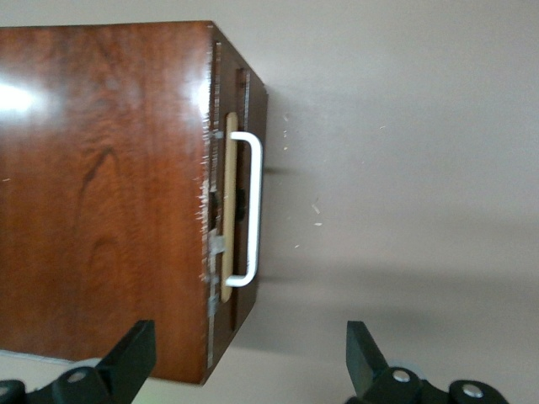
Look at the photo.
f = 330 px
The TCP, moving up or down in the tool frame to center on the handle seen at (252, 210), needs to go 1.6 inches up.
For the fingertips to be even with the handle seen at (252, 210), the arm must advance 7.1 inches.
